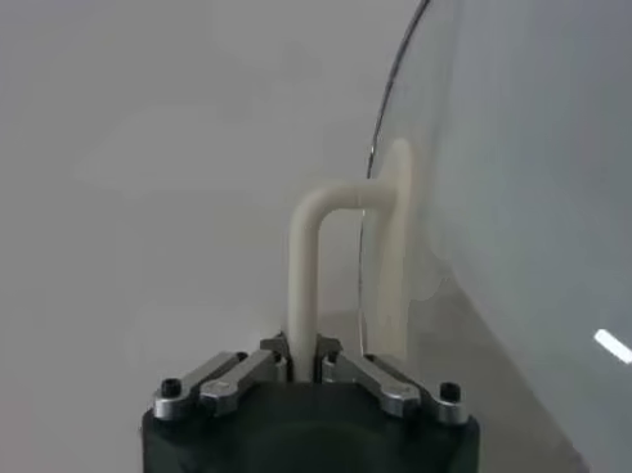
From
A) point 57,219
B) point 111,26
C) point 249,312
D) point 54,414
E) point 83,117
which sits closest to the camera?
point 111,26

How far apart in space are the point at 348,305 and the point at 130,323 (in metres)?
0.341

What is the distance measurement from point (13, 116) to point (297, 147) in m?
0.341

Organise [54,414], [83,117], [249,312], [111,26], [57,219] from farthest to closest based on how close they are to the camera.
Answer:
[54,414]
[249,312]
[57,219]
[83,117]
[111,26]

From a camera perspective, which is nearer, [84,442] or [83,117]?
[83,117]

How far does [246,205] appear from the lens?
1.821 ft

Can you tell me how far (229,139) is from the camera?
0.510 metres

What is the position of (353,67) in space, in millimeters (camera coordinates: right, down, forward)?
(41, -190, 480)

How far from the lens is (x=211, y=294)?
624mm

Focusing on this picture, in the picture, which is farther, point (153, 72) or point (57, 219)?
point (57, 219)

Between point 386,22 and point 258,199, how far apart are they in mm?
254

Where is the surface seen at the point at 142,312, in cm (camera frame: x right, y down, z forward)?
(-26.9, 11.8, 63.3)

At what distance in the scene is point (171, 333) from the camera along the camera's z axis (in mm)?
656

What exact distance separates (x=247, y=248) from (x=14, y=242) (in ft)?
1.059

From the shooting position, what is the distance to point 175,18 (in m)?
0.440

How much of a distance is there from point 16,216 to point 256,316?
0.364 meters

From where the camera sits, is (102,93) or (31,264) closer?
(102,93)

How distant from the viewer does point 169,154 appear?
1.683 ft

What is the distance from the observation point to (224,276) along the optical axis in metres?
0.609

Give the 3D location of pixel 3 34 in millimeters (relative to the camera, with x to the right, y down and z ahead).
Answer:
(-337, -218, 427)

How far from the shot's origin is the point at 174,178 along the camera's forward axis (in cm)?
52.9

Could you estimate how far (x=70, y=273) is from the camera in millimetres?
588

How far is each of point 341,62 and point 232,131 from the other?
0.490ft
